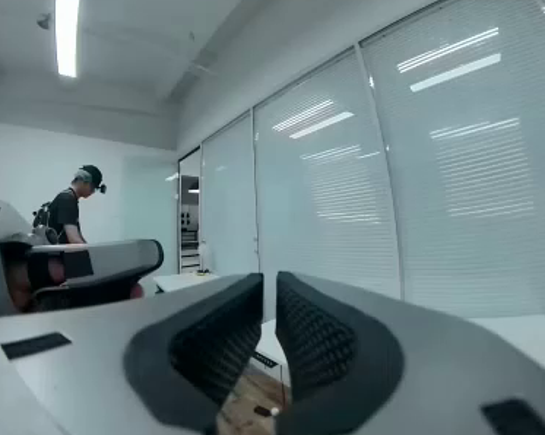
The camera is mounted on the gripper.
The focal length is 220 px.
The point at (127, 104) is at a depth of 272.2 centimeters.
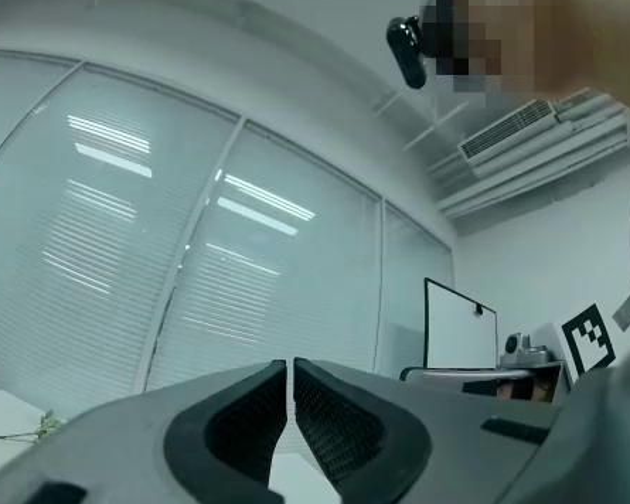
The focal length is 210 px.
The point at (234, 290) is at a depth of 80.8 centimeters.
